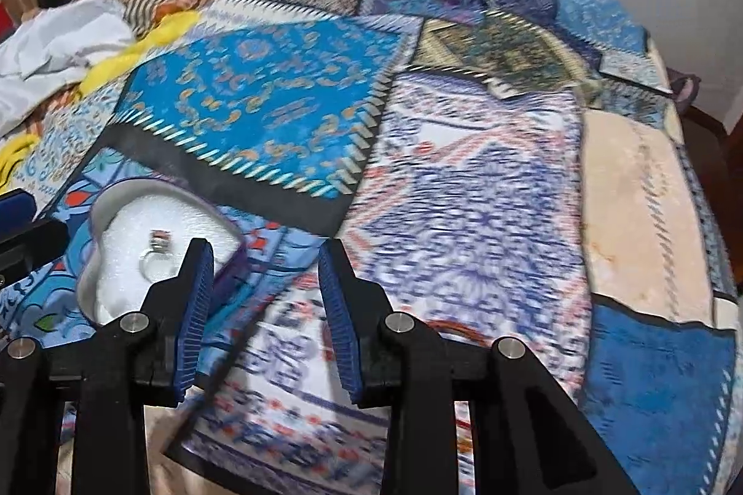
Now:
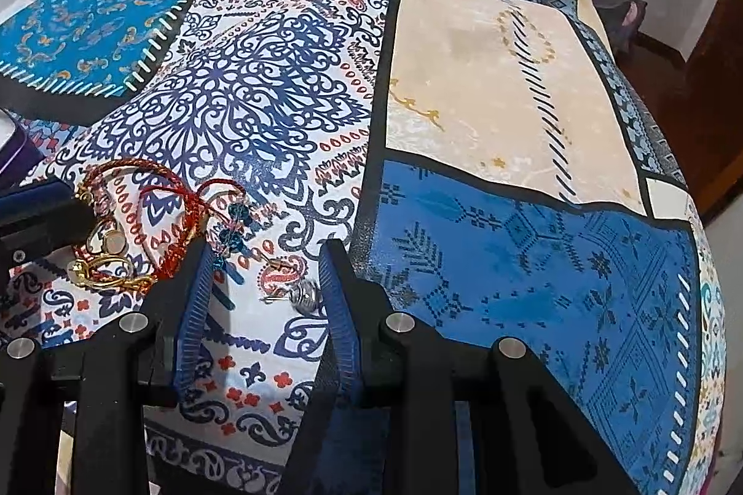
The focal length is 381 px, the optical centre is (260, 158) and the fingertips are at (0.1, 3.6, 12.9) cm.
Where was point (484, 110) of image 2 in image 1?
[634, 251]
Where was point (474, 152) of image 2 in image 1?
[632, 289]
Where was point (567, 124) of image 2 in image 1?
[676, 258]
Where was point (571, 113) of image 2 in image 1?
[679, 248]
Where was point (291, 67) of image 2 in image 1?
[534, 215]
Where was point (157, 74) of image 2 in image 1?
[366, 177]
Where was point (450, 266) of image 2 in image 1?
[624, 379]
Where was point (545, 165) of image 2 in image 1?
[663, 294]
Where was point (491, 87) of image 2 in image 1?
[636, 226]
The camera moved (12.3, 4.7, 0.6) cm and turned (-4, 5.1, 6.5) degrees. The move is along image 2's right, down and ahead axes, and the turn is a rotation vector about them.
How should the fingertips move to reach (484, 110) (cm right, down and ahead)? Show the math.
Same point in image 1: (634, 251)
Lens distortion: too large to triangulate
Depth by eye ≈ 17.3 cm
Right of the camera ≈ 11.7 cm
Down from the camera ≈ -2.5 cm
From the fingertips = (right, down, depth) - fingertips = (11.7, -2.5, 17.3) - (0.1, 3.6, 12.9) = (11.6, -6.1, 4.4) cm
Between the fingers? no
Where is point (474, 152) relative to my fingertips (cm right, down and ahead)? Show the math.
Same point in image 1: (632, 289)
Lens distortion: too large to triangulate
Depth by eye ≈ 15.3 cm
Right of the camera ≈ 9.7 cm
Down from the camera ≈ -0.3 cm
From the fingertips = (right, down, depth) - fingertips = (9.7, -0.3, 15.3) - (0.1, 3.6, 12.9) = (9.6, -3.9, 2.4) cm
Between the fingers? no
